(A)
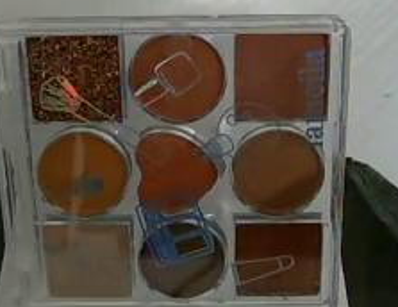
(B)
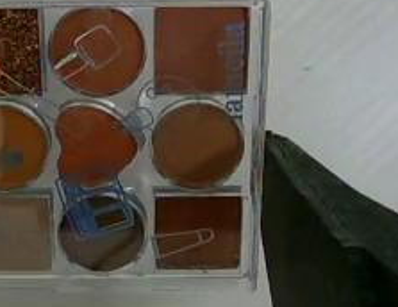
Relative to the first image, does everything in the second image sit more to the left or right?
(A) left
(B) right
A
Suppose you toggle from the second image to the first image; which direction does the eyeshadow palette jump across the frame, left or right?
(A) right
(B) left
A
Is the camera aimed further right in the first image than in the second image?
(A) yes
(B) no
B
